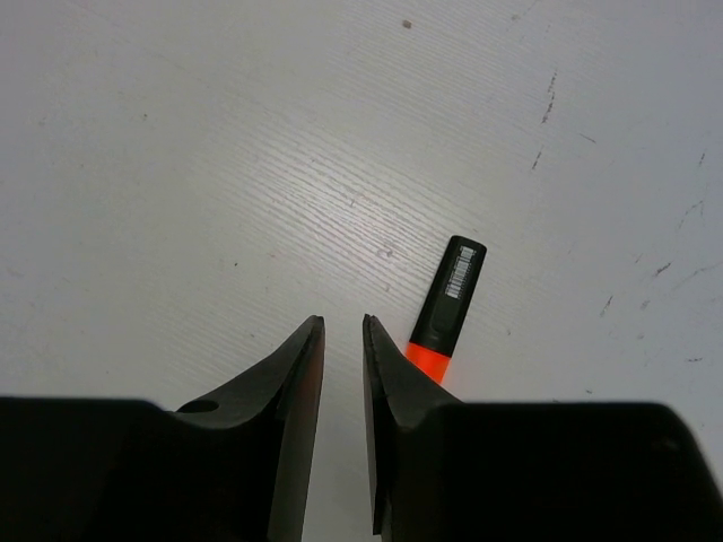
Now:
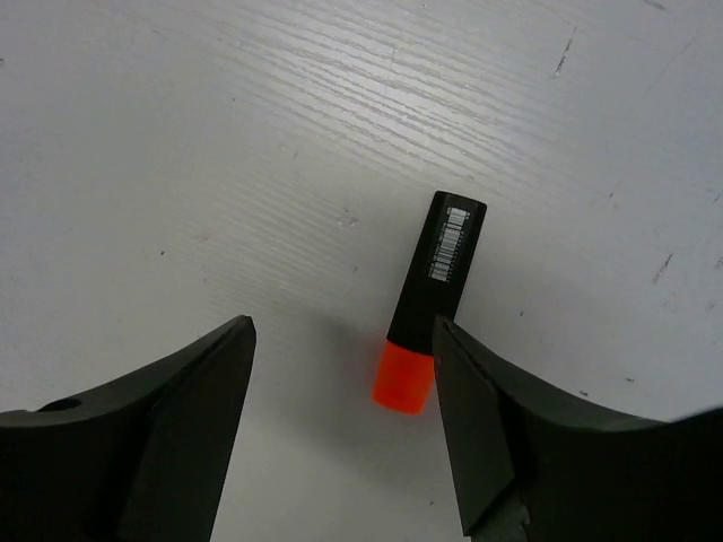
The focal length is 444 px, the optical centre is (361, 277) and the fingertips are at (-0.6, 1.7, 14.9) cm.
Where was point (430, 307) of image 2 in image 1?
[445, 318]
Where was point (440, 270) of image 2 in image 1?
[453, 289]
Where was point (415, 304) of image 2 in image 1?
[433, 315]
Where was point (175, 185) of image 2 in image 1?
[256, 214]
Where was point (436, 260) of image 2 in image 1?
[451, 282]
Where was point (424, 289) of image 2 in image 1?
[440, 304]
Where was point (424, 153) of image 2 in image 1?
[443, 211]
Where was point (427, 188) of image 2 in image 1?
[445, 235]
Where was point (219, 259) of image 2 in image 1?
[281, 273]
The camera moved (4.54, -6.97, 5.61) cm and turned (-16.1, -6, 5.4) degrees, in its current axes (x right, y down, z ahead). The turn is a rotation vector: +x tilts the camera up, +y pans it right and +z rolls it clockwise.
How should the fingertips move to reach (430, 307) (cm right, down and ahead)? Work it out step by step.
Same point in image 1: (445, 318)
Lens distortion: small
With the camera's turn undone = (445, 318) rotated by (16.1, 6, -5.4) degrees = (494, 181)
Disparity in y = 181 - 307 = -126 px
Pixels from centre = 181 - 277 = -96 px
Depth = (focal length * move down - pixels from centre * move ahead) / disparity = (444 * (-6.97) - (-96) * 5.61) / (-126) = (-3094.68 - (-538.56)) / (-126) = -2556.12 / (-126) = 20.3 cm
Right of the camera = (x - centre x) * depth / focal length = (430 - 361) * 20.3 / 444 = 3.2 cm
Down from the camera = (y - centre y) * depth / focal length = (307 - 277) * 20.3 / 444 = 1.4 cm
From the fingertips = (right, down, depth) - fingertips = (3.2, 1.4, 20.3) - (-0.6, 1.7, 14.9) = (3.8, -0.3, 5.4) cm
Between the fingers? no
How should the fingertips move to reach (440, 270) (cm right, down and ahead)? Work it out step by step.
Same point in image 1: (453, 289)
Lens distortion: small
With the camera's turn undone = (453, 289) rotated by (16.1, 6, -5.4) degrees = (502, 149)
Disparity in y = 149 - 270 = -121 px
Pixels from centre = 149 - 277 = -128 px
Depth = (focal length * move down - pixels from centre * move ahead) / disparity = (444 * (-6.97) - (-128) * 5.61) / (-121) = (-3094.68 - (-718.08)) / (-121) = -2376.6 / (-121) = 19.6 cm
Right of the camera = (x - centre x) * depth / focal length = (440 - 361) * 19.6 / 444 = 3.5 cm
Down from the camera = (y - centre y) * depth / focal length = (270 - 277) * 19.6 / 444 = -0.3 cm
From the fingertips = (right, down, depth) - fingertips = (3.5, -0.3, 19.6) - (-0.6, 1.7, 14.9) = (4.1, -2.0, 4.7) cm
Between the fingers? no
